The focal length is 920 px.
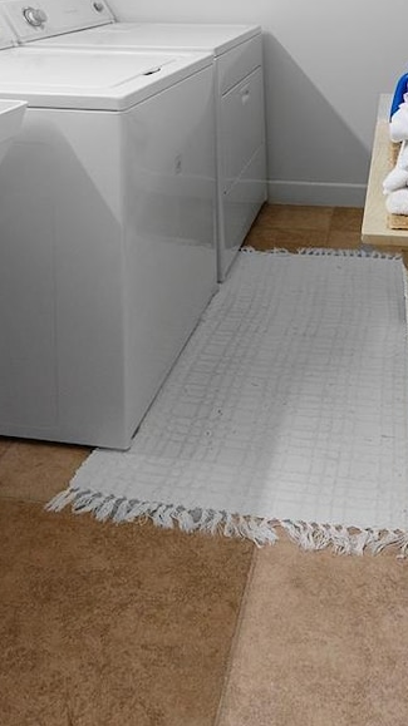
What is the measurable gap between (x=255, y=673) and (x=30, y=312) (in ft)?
3.43

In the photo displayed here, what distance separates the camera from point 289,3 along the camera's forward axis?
3.94 m

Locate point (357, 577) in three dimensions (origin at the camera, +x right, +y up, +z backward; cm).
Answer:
(28, -39, -168)

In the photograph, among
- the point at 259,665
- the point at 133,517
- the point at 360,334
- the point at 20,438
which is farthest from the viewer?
the point at 360,334

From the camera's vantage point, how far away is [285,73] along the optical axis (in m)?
4.05

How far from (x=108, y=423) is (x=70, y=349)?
19cm

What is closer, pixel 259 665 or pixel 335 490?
pixel 259 665

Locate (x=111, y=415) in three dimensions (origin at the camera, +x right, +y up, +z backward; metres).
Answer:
(-0.21, -0.12, -2.16)

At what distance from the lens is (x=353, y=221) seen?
399 cm

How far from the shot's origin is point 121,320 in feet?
6.89

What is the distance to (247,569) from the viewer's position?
1717 mm

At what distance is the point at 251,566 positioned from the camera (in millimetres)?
1730

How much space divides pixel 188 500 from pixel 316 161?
102 inches

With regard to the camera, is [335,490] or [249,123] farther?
[249,123]

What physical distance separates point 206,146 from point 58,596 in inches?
65.5

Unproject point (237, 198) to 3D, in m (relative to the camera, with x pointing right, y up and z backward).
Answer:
(0.13, 0.63, -3.50)

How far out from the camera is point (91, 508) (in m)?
1.93

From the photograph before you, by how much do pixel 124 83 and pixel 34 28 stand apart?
4.39 ft

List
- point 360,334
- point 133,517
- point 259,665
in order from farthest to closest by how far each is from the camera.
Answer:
point 360,334, point 133,517, point 259,665

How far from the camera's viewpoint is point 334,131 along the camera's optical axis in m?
4.09

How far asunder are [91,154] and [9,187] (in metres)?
0.21

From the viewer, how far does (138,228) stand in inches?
85.1

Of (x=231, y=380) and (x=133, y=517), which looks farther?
(x=231, y=380)
